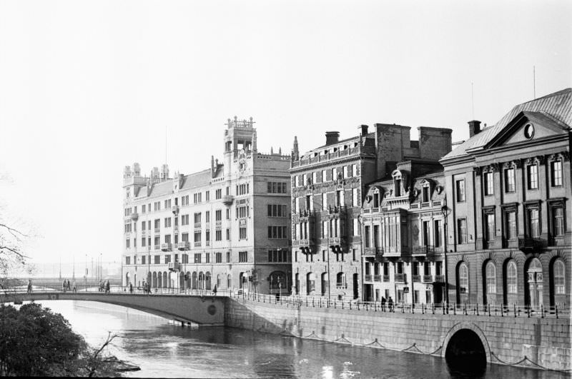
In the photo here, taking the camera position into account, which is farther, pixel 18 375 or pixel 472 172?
pixel 472 172

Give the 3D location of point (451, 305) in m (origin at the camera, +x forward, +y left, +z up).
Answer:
(77.75, -15.35, -10.81)

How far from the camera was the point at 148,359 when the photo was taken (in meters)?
76.7

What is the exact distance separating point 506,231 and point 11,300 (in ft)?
146

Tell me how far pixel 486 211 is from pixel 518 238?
5.93 metres

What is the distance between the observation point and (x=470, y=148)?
78875 millimetres

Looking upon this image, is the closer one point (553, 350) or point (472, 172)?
point (553, 350)

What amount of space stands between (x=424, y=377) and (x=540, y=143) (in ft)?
74.5

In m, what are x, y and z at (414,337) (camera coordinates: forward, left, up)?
(75.19, -11.51, -13.27)

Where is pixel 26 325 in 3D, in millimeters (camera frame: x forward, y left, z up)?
(44188, 13698, -7160)

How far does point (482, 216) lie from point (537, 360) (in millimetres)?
18712

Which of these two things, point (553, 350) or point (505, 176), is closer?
point (553, 350)

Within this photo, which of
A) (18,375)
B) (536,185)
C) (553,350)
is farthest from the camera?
(536,185)

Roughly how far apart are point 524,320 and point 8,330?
38575 millimetres

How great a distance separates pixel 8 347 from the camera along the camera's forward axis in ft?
142

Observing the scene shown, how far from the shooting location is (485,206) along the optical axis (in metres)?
77.6

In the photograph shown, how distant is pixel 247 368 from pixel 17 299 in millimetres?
27078

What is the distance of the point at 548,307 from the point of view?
6775cm

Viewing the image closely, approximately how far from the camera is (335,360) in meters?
73.4

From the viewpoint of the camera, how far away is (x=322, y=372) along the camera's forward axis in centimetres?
6769

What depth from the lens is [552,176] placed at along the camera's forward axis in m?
70.1

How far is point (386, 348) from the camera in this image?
7812cm

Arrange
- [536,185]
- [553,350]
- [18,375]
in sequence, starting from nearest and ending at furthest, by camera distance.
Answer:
[18,375] → [553,350] → [536,185]
